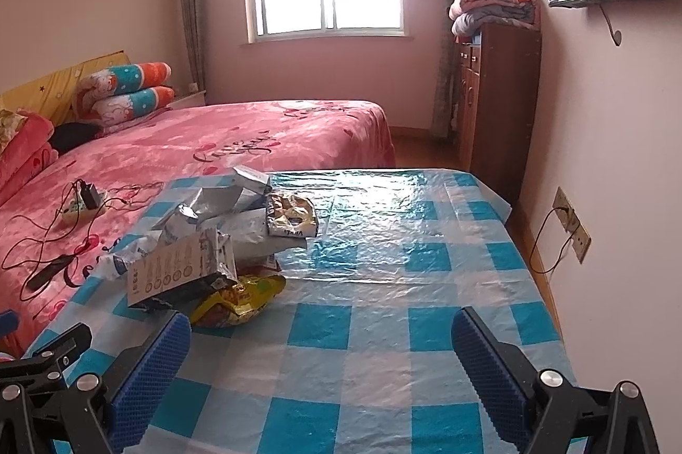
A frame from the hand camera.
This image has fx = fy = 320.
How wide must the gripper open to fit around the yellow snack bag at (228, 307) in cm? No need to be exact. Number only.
4
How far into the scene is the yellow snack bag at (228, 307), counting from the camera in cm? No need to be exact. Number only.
28
